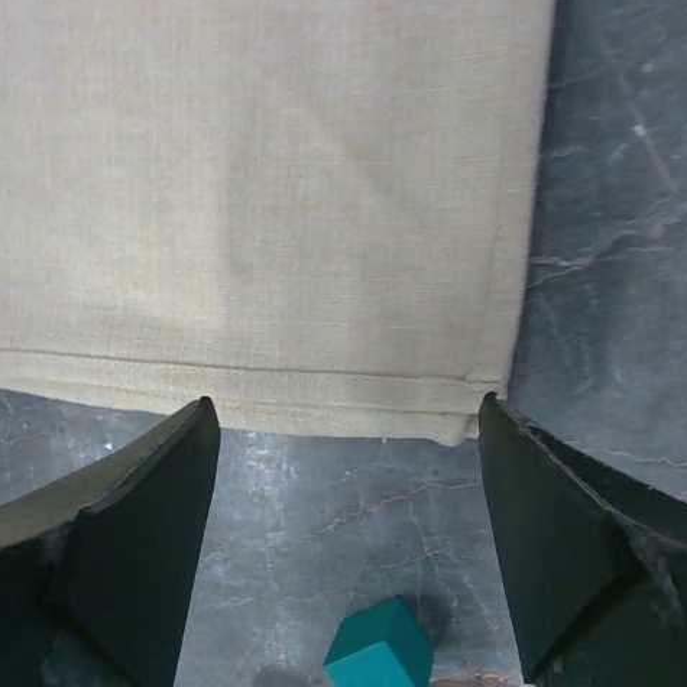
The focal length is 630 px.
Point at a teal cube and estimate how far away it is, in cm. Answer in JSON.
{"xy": [381, 654], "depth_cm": 19.6}
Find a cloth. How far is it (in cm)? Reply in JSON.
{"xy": [175, 195], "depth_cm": 20.7}
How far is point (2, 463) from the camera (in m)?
0.247
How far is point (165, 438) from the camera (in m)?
0.116
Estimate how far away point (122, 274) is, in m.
0.217
